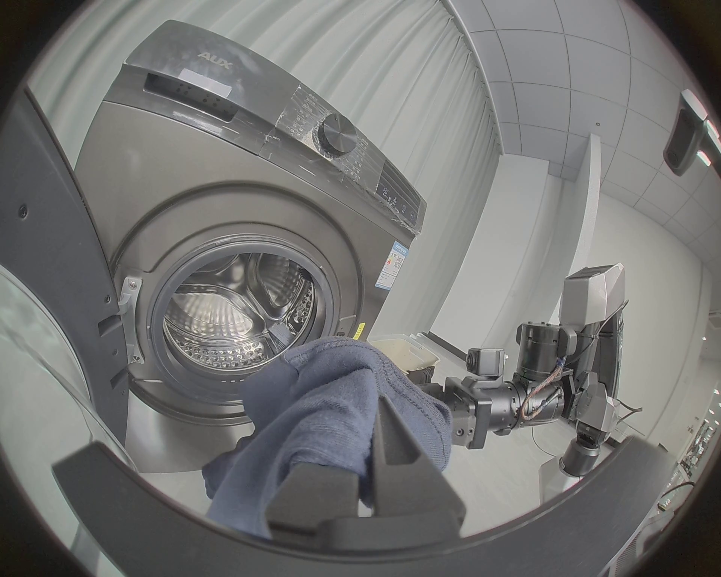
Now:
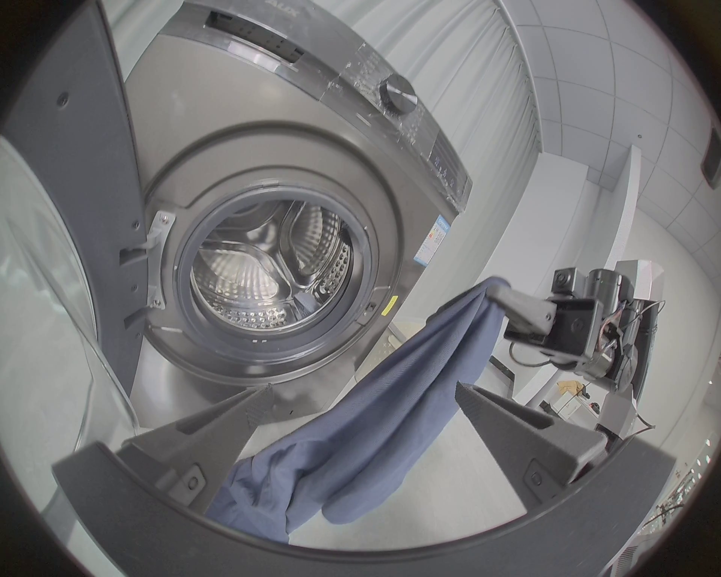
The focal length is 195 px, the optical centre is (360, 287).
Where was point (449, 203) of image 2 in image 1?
[403, 229]
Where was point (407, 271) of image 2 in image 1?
[370, 298]
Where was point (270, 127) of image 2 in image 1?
[218, 188]
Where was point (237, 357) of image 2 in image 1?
[216, 399]
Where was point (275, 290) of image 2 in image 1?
[250, 325]
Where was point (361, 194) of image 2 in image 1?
[313, 236]
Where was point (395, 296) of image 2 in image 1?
[363, 323]
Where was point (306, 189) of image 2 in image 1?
[259, 241]
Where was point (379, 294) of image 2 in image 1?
[346, 323]
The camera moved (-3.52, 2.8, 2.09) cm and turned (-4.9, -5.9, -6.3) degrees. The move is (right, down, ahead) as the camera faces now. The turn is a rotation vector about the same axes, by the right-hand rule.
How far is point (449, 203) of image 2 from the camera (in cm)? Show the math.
Match in image 1: (403, 229)
Lens distortion: too large to triangulate
Depth by eye ≈ 37.5 cm
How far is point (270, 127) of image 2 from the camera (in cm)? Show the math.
Match in image 1: (218, 188)
Lens distortion: too large to triangulate
Depth by eye ≈ 16.6 cm
